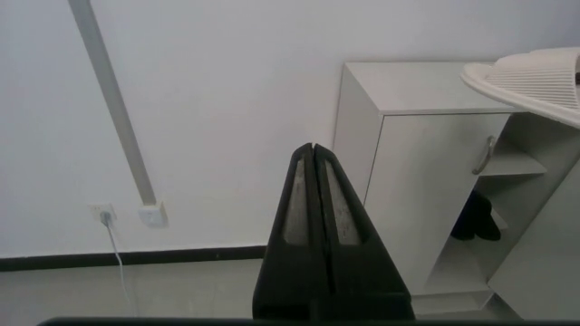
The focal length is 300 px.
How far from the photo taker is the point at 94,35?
60.5cm

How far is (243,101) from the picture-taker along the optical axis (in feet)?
2.391

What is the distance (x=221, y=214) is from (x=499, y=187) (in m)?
0.833

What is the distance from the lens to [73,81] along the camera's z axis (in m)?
0.661

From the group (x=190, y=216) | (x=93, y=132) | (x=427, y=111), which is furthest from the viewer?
(x=190, y=216)

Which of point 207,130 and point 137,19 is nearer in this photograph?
point 137,19

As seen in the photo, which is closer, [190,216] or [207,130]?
[207,130]

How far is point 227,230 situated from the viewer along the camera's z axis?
99.9 cm

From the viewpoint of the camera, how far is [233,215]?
961 mm

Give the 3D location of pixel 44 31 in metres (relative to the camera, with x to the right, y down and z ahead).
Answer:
(-0.503, -0.279, 0.601)

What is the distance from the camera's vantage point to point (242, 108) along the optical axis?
73.9 cm

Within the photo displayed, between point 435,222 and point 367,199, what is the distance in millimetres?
210

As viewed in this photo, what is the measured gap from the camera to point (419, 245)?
726 millimetres

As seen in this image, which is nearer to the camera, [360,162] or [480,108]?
[480,108]

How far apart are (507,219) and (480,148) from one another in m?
0.415

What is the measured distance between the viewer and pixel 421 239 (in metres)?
0.707

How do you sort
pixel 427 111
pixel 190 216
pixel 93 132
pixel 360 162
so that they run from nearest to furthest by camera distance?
1. pixel 427 111
2. pixel 360 162
3. pixel 93 132
4. pixel 190 216

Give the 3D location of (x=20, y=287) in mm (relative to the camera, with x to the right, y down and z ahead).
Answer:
(-907, 403, 988)

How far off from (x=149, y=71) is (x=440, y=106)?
0.606 metres

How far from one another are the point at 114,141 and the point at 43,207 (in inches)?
14.04

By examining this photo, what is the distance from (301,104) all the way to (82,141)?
1.870 ft

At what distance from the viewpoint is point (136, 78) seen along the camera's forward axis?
2.200 ft

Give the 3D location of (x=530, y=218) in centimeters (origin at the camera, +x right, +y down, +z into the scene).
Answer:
(60.9, 13.0, 74.8)
